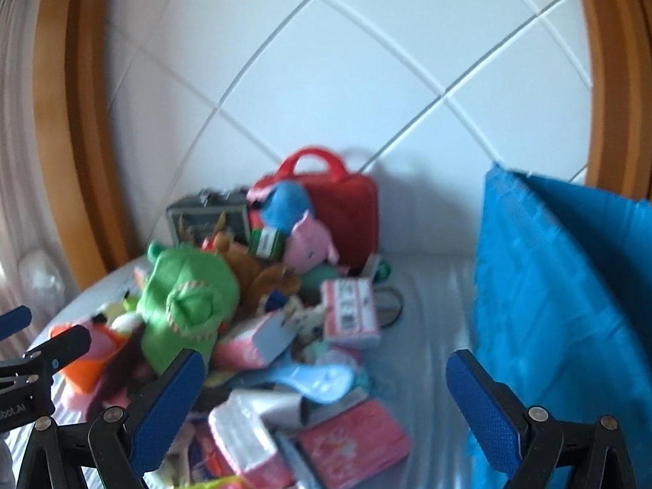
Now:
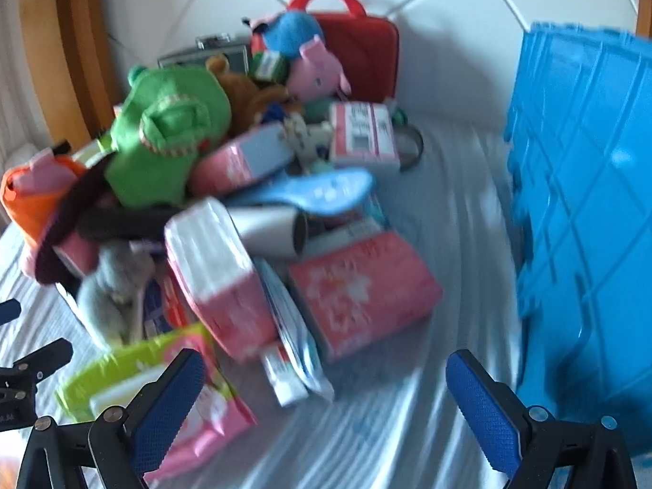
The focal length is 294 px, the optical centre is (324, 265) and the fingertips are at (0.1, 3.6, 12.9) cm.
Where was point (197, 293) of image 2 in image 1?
[241, 467]
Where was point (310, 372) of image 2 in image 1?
out of view
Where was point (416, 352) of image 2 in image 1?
[397, 484]
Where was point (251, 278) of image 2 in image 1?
[276, 457]
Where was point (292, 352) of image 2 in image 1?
out of view
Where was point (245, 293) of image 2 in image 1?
[272, 465]
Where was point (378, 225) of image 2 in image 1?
[364, 392]
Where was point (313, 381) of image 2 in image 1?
out of view
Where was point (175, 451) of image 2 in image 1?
out of view
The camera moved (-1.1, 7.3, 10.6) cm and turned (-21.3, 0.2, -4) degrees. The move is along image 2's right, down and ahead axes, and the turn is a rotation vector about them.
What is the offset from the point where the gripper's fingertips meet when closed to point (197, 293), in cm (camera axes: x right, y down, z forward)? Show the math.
Same point in image 1: (241, 467)
Lens distortion: too large to triangulate
Depth by eye: about 16.3 cm
Right of the camera: about -7.6 cm
Down from the camera: about 1.6 cm
From the fingertips = (right, down, depth) - fingertips = (-7.6, 1.6, 16.3) - (0.1, 3.6, 12.9) = (-7.7, -2.0, 3.4) cm
Between the fingers? no
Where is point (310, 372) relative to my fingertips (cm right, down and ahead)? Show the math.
Same point in image 1: out of view, so can't triangulate
Depth by eye: about 18.7 cm
Right of the camera: about -0.9 cm
Down from the camera: about 7.1 cm
From the fingertips = (right, down, depth) - fingertips = (-0.9, 7.1, 18.7) - (0.1, 3.6, 12.9) = (-1.0, 3.5, 5.8) cm
Between the fingers? no
